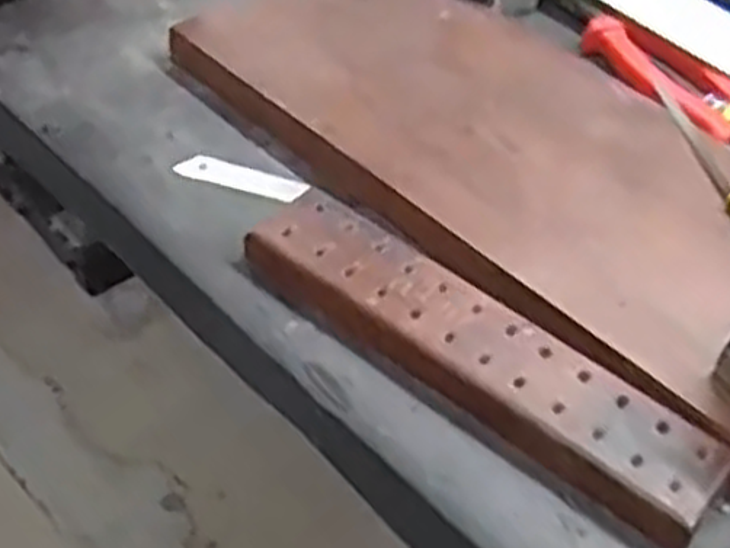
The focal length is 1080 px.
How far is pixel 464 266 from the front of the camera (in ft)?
1.808

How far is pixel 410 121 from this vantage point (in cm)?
60.1

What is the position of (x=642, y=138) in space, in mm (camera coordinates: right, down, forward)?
(155, -76, 601)

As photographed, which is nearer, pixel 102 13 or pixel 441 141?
pixel 441 141

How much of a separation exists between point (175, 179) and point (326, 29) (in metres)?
0.144

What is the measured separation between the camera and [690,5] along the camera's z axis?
2.339 ft

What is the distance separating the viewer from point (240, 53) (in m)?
0.647

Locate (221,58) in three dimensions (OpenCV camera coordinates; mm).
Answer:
(-86, -130, 645)

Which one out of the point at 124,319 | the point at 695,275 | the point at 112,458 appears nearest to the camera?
the point at 695,275

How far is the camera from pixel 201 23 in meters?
0.684

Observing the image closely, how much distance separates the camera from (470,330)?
19.93 inches

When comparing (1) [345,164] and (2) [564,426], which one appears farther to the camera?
(1) [345,164]

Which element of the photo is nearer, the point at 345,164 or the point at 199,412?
the point at 345,164

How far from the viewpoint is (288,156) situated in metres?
0.617

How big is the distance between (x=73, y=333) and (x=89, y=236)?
13.4 cm

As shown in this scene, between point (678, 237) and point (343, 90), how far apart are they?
20.6cm

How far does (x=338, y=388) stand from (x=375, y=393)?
18 millimetres

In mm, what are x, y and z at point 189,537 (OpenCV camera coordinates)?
(-204, 306, 1272)

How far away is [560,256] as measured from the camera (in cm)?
54.1

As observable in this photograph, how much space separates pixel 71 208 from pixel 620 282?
1.049 m

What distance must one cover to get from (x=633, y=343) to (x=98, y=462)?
3.195ft

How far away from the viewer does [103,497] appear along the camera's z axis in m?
1.300

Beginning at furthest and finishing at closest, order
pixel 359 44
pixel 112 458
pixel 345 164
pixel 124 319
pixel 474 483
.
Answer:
1. pixel 124 319
2. pixel 112 458
3. pixel 359 44
4. pixel 345 164
5. pixel 474 483
